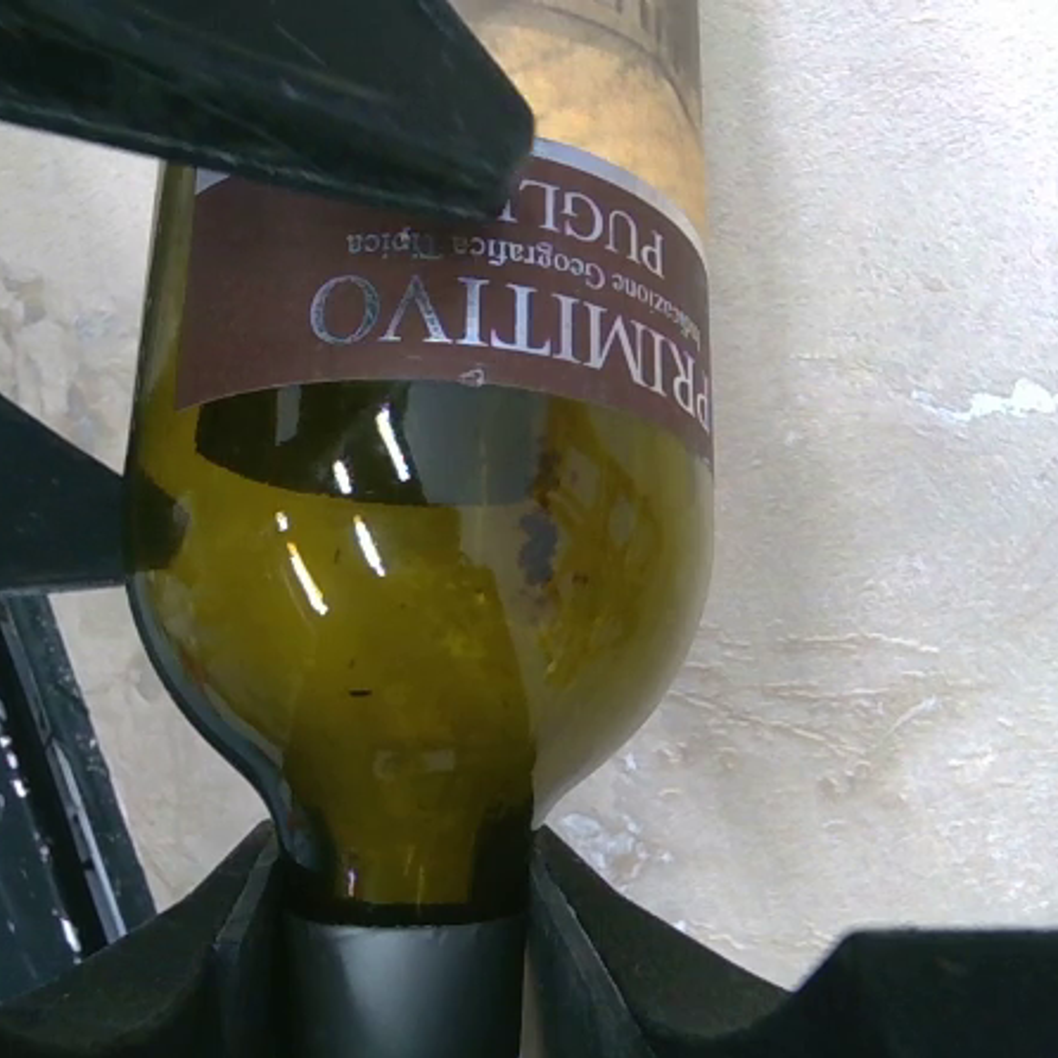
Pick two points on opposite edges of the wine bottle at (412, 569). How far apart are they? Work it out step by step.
Real span: about 6.5 cm
Opposite edges: (131, 569), (705, 569)
Apparent span = 705 - 131 = 574 px
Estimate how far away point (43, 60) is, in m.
0.07
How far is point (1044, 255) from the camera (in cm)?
19.4
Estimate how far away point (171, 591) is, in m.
0.11
